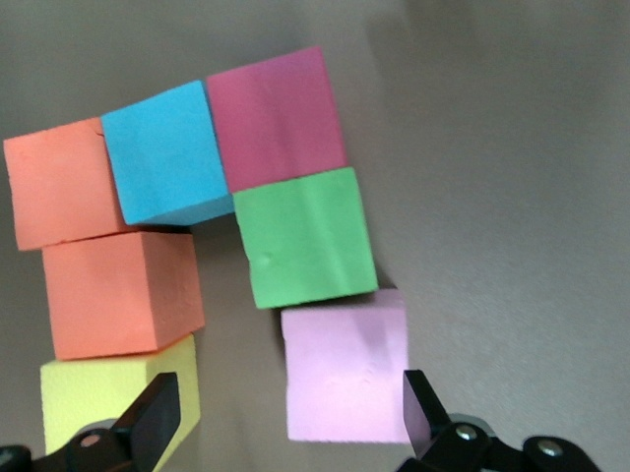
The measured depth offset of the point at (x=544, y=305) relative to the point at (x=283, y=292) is 37 mm.
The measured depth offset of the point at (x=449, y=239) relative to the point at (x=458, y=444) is 129 mm.
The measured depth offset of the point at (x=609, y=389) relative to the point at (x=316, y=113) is 34 mm.
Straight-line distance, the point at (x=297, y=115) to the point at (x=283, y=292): 85 mm.
